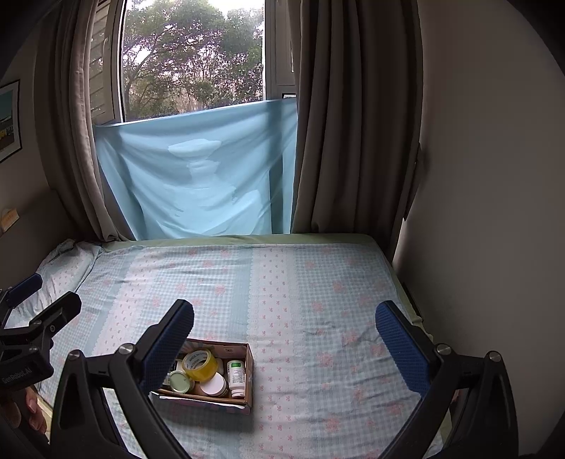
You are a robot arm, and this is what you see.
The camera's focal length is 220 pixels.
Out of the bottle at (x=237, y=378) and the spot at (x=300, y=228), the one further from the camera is the spot at (x=300, y=228).
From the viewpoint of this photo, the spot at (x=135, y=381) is 0.05 metres away.
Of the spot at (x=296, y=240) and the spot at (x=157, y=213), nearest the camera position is the spot at (x=296, y=240).
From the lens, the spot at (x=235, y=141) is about 0.95 metres away.
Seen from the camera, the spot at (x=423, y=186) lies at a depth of 0.77 metres.
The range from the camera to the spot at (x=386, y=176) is 0.85 metres.
